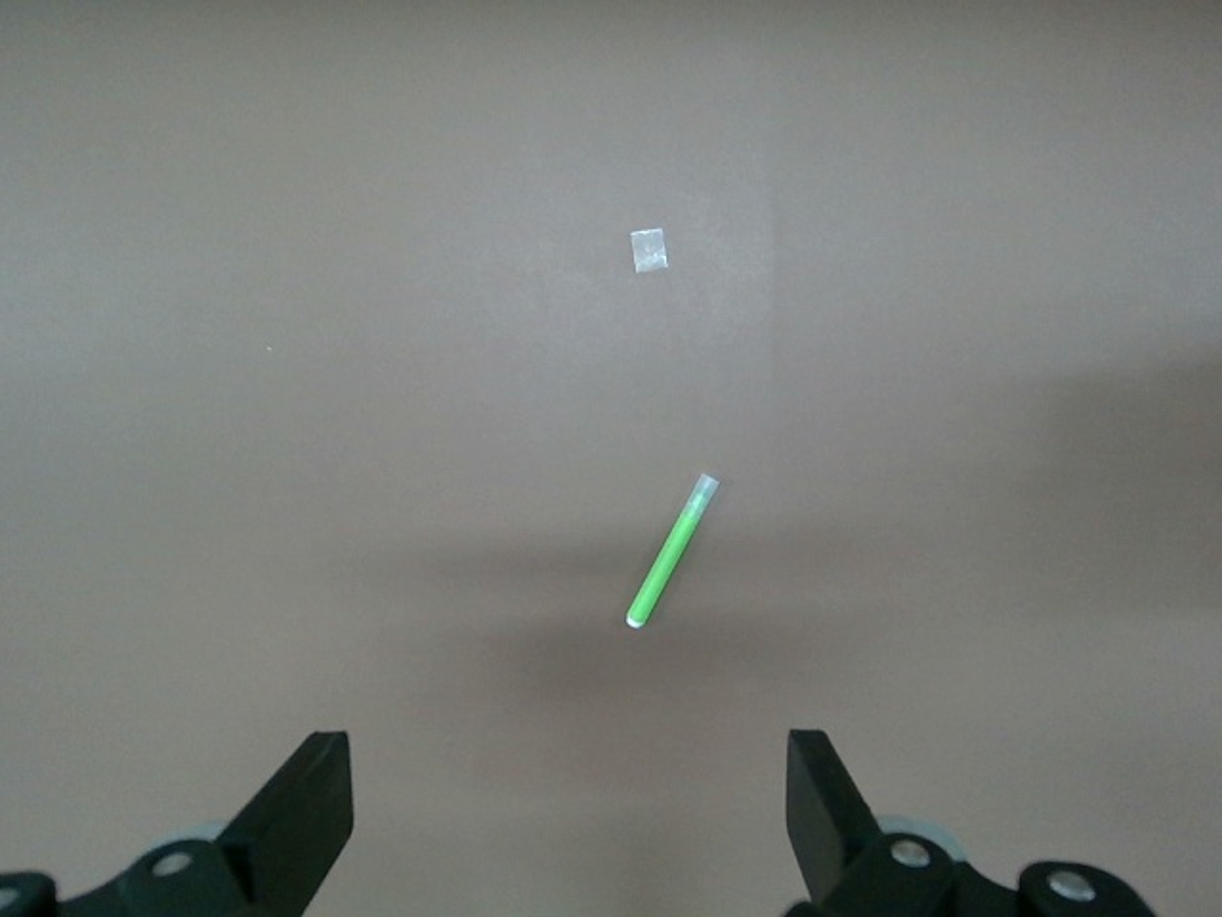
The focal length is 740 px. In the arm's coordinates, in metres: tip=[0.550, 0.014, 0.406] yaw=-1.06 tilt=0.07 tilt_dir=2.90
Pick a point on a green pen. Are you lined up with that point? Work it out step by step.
Green pen: pixel (671, 554)
Going straight down, the gripper lands at: (629, 472)
Offset right in the picture ≈ 0.031 m
Offset up in the picture ≈ -0.062 m
Picture right, in the arm's axes = (cos(yaw), sin(yaw)) = (cos(-1.06), sin(-1.06)) = (0.489, -0.872)
Picture up, in the arm's axes = (-sin(yaw), cos(yaw)) = (0.872, 0.489)
Move = offset right × picture right + offset up × picture up = 0.031 × (0.489, -0.872) + (-0.062) × (0.872, 0.489) = (-0.039, -0.057) m
New position = tip + move = (0.550, 0.014) + (-0.039, -0.057) = (0.511, -0.043) m
Length of the move = √((-0.039)² + (-0.057)²) = 0.069 m
Lined up (within 0.02 m)? 0.069 ≥ 0.02, so no
